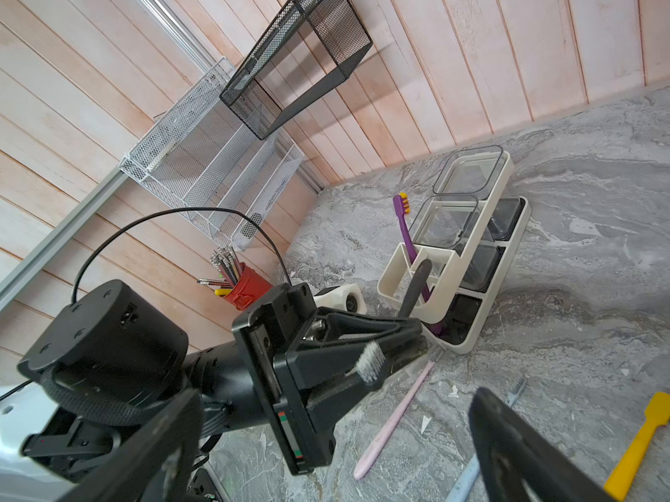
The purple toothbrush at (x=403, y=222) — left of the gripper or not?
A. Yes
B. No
B
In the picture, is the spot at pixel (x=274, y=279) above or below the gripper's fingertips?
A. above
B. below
A
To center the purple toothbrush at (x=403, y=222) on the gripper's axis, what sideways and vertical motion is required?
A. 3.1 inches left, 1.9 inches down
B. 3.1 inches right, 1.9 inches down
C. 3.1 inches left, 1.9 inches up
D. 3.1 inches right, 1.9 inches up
B
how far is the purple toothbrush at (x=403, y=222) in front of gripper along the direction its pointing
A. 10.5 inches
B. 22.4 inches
A
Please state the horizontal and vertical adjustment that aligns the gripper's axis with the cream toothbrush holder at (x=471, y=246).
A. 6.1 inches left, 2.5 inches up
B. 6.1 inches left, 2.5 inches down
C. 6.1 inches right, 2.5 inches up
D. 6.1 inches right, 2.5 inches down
D
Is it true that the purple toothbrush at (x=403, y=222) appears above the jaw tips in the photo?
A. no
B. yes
B
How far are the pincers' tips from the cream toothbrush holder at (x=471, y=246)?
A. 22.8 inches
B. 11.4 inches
B
